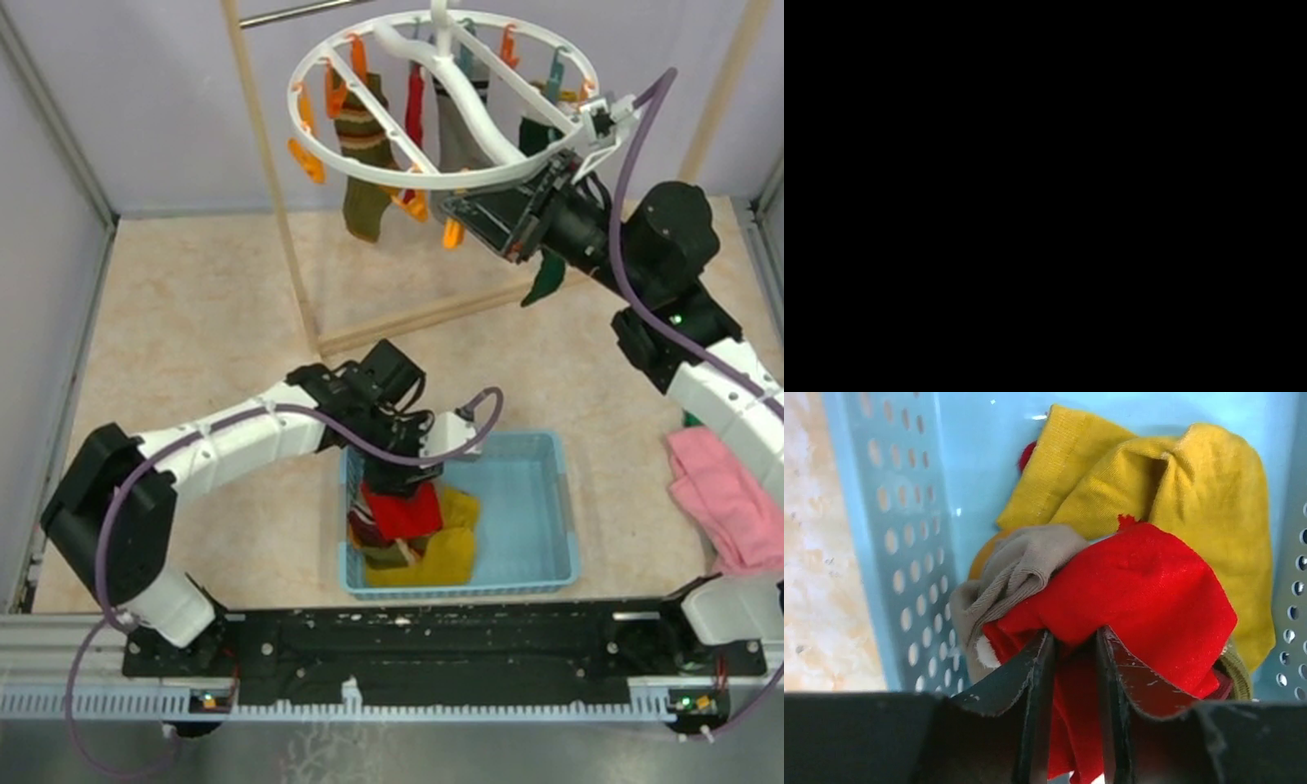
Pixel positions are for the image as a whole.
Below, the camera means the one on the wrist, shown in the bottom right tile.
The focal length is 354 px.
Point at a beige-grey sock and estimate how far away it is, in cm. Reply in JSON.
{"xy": [1018, 567], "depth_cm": 14.6}
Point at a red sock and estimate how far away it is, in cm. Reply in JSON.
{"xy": [1149, 597], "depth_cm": 14.5}
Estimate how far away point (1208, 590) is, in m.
0.149
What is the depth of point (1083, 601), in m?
0.144
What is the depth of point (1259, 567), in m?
0.204
